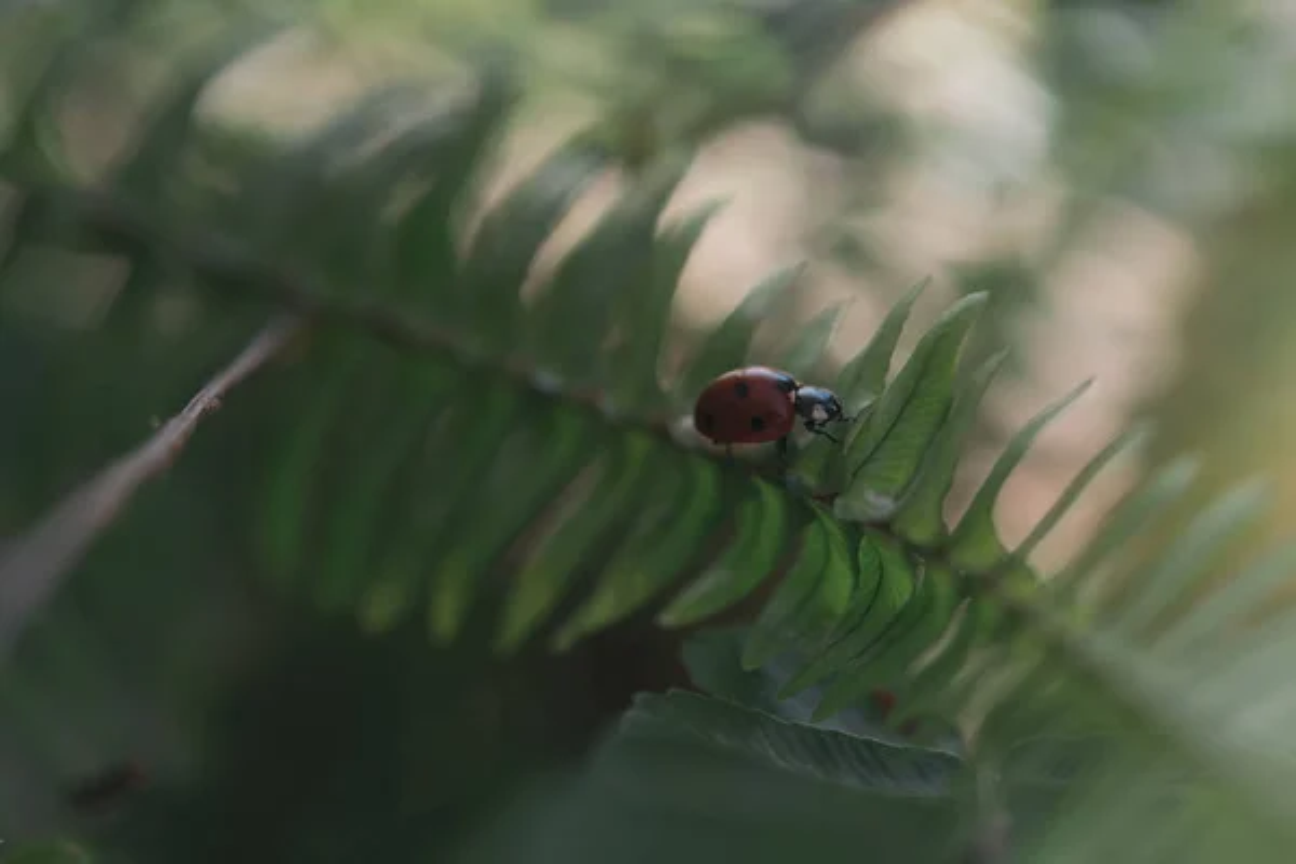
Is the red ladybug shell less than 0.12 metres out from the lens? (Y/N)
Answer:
Y.
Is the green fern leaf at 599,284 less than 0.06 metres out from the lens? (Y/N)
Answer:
N.
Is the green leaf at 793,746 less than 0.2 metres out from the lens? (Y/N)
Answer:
Y.
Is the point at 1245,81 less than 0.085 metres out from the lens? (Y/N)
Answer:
N.
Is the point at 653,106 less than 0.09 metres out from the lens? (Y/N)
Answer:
N.
